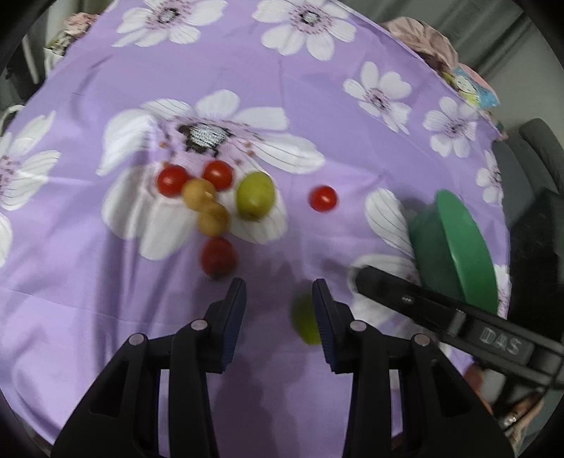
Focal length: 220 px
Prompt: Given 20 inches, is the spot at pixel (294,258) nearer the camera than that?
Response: Yep.

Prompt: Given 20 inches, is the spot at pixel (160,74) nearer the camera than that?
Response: Yep.

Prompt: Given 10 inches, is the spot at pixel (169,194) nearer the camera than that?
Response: Yep.

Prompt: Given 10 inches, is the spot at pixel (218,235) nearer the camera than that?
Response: Yep.

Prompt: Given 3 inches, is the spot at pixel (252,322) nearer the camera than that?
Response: Nope.

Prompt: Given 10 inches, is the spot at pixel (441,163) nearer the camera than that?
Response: Nope.

